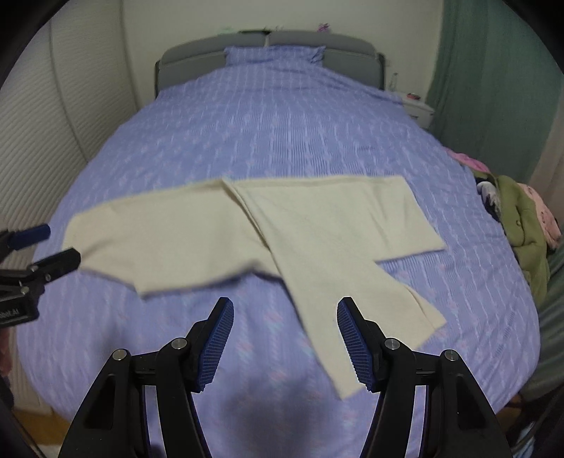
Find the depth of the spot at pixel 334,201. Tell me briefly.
About 46.1 centimeters from the camera.
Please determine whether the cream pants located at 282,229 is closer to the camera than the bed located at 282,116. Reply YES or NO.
YES.
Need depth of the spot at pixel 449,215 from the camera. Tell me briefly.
About 46.6 centimeters from the camera.
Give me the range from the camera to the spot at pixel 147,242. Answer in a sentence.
The camera is 38.7 centimeters from the spot at pixel 147,242.
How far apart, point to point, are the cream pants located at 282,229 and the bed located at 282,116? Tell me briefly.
Best guess: 54.2 centimeters.
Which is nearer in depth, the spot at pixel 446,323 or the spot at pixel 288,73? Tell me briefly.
Should be the spot at pixel 446,323.
